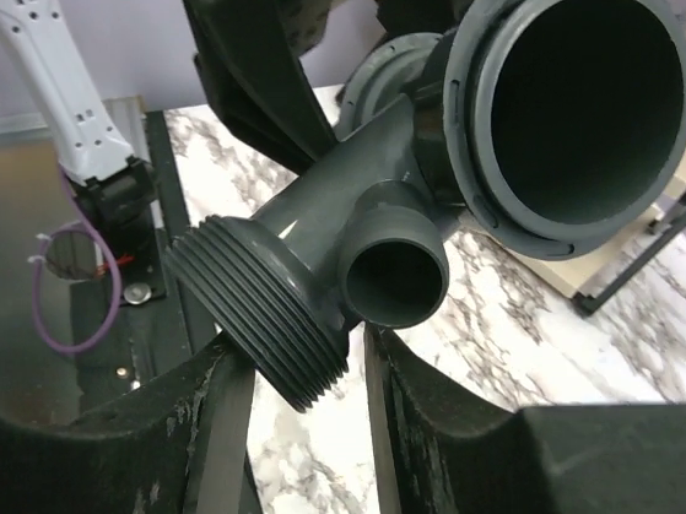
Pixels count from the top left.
| depth to the point at (491, 318) | 62.7 cm |
| closer to viewer the point at (185, 307) vs the point at (23, 7) | the point at (23, 7) |
| depth reading for the point at (398, 341) | 11.9 cm |
| the point at (219, 414) vs the point at (372, 470) nearer | the point at (219, 414) |
| lens-to-point at (119, 50) distance | 71.0 cm |
| point-to-point distance the point at (119, 50)–the point at (185, 307) | 41.6 cm |
